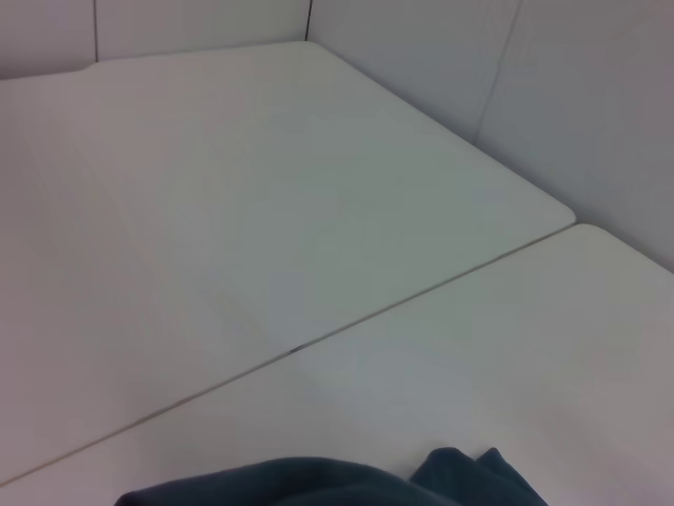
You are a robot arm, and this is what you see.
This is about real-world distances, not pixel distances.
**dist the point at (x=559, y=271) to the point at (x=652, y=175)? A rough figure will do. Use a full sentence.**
Measured point to point, the point at (x=559, y=271) and the point at (x=652, y=175) are 17 cm apart.

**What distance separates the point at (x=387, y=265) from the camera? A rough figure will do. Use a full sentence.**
Looking through the camera, the point at (x=387, y=265) is about 68 cm away.

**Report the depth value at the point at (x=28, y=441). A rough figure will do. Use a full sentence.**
Relative to the camera, the point at (x=28, y=441) sits at a depth of 45 cm.

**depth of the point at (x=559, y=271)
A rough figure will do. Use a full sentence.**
The point at (x=559, y=271) lies at roughly 73 cm from the camera.

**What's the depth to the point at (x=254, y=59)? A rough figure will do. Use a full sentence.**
In camera coordinates, the point at (x=254, y=59) has a depth of 104 cm.

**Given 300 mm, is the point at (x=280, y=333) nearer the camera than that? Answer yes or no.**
No

